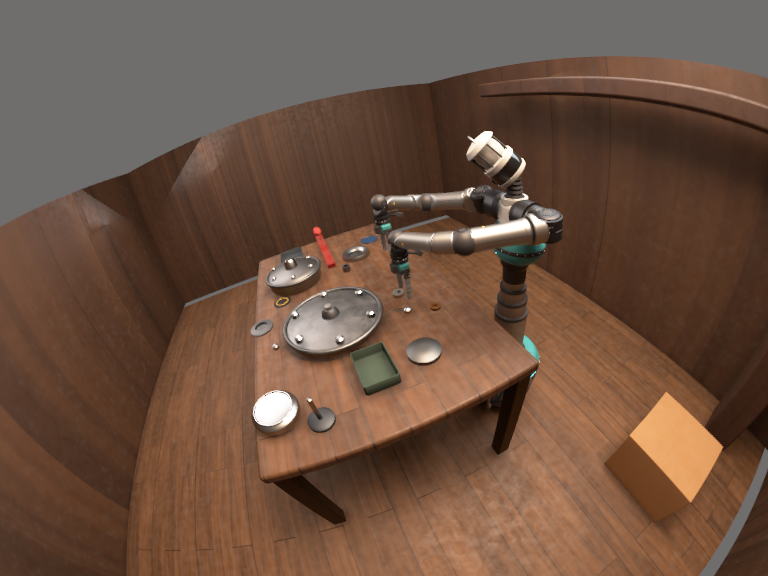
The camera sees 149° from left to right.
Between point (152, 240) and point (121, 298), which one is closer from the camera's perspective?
point (121, 298)

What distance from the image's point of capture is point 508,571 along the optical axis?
761mm

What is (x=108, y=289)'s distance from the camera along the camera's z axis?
5.896ft

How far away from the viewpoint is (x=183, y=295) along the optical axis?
3.323 meters

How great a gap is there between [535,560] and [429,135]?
13.759 ft

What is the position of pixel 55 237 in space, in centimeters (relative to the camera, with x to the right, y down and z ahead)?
(-243.9, -37.5, 117.1)

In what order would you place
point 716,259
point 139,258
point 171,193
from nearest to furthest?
point 716,259 → point 139,258 → point 171,193

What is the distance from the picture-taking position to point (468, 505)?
1.092m

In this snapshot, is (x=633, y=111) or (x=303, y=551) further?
(x=633, y=111)

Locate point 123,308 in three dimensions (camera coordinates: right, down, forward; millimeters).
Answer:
(-2408, 190, 1970)

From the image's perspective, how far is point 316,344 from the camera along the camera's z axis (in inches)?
44.62

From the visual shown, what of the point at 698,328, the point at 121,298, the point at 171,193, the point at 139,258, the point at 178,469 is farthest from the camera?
the point at 171,193

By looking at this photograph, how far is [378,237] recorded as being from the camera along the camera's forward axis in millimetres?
2019

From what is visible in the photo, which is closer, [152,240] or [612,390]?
[612,390]

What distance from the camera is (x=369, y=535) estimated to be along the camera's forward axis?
104.3 centimetres

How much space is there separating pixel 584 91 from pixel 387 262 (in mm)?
1619

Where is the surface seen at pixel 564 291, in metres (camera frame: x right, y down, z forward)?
(1.575, 0.031, 2.242)

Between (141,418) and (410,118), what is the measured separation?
170.00 inches

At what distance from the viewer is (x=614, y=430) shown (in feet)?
3.793

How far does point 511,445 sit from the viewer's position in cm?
130.5

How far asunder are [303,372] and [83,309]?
2.024 meters

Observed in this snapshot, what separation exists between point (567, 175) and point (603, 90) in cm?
89.6

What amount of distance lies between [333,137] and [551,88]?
2.469 meters
